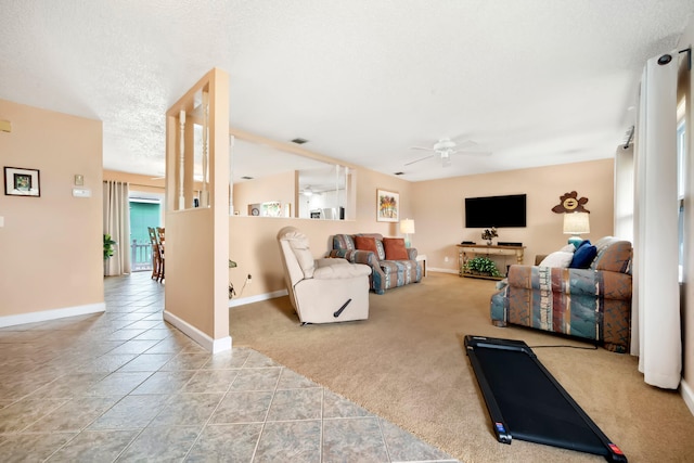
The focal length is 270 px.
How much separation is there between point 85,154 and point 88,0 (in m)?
2.44

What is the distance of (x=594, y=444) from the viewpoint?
1.24 metres

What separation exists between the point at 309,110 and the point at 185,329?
262 cm

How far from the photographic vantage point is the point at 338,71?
2316 millimetres

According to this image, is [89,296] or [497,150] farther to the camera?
[497,150]

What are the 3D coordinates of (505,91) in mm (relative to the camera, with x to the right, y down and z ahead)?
(1542, -1358, 2646)

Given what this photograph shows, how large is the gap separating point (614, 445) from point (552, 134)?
3822 millimetres

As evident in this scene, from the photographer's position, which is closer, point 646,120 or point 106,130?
point 646,120

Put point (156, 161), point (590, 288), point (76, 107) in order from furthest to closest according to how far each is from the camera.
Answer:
point (156, 161) → point (76, 107) → point (590, 288)

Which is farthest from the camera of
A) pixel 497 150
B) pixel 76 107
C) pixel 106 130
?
pixel 497 150

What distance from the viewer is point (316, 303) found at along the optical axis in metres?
2.87

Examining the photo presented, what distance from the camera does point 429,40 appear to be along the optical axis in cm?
193

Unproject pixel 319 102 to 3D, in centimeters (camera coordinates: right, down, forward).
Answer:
(-30, -138, 291)

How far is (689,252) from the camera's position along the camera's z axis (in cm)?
168

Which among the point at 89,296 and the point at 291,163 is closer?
the point at 89,296

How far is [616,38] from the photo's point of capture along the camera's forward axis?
1.90 m

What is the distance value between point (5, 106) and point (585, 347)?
20.0 feet

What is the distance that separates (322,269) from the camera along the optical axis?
9.42 feet

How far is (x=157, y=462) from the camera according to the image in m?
1.16

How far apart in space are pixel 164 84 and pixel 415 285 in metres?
4.52

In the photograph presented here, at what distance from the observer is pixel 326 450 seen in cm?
124

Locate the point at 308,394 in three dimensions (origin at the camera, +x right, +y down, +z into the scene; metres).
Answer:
(-0.24, 1.00, 1.67)

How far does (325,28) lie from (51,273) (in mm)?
3920
